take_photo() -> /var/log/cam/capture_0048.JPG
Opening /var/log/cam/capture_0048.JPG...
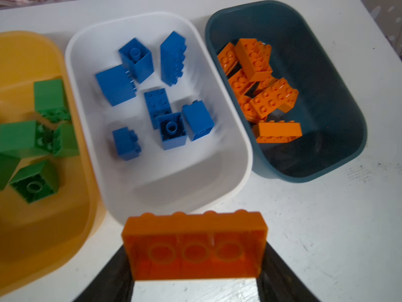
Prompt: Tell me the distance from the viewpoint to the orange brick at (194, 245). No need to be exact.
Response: 80 mm.

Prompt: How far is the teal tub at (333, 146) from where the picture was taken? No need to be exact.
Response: 260 mm.

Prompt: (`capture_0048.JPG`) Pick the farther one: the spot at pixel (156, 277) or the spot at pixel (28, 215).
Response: The spot at pixel (28, 215).

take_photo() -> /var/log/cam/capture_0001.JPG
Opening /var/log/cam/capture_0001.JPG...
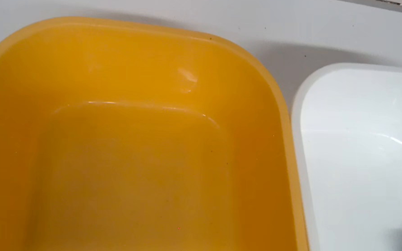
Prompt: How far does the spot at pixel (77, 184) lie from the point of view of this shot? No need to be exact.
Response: 191 mm.

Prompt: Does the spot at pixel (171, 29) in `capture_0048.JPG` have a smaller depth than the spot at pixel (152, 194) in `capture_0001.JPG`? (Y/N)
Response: N.

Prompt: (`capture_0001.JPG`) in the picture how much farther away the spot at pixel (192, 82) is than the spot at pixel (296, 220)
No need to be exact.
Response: 59 mm.

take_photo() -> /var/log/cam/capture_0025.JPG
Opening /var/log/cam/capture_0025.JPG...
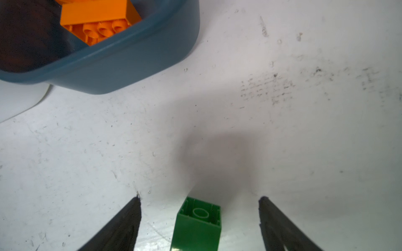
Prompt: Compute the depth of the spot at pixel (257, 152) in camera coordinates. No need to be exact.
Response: 125 mm.

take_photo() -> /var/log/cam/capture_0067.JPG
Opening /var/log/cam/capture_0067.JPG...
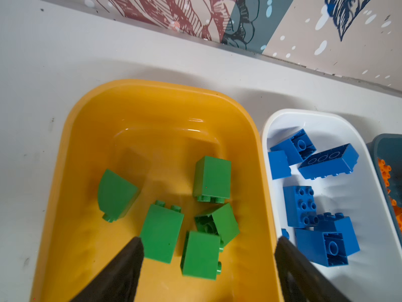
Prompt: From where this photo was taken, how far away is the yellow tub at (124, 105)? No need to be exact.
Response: 162 mm.

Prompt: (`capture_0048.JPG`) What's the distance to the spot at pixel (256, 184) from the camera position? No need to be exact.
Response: 255 mm.

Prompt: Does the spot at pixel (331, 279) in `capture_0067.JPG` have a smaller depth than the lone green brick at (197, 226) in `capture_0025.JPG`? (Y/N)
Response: N.

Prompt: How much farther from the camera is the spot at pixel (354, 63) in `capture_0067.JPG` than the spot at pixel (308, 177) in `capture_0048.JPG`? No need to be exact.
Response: 163 mm.

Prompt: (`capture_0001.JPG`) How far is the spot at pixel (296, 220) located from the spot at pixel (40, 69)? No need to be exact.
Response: 162 mm.

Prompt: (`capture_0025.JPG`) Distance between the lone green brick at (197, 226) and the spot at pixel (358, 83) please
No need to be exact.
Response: 170 mm.

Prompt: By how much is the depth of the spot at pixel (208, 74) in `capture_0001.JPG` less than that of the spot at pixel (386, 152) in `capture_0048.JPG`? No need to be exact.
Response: 106 mm.

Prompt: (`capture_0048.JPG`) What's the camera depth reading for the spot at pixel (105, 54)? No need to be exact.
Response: 230 mm.

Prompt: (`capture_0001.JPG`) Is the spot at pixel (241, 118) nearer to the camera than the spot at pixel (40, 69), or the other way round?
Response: The spot at pixel (40, 69).

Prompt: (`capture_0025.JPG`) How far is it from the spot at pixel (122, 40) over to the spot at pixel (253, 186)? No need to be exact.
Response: 137 mm.

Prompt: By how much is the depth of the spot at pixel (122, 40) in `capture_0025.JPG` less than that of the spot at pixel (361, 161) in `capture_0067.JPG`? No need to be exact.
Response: 137 mm.

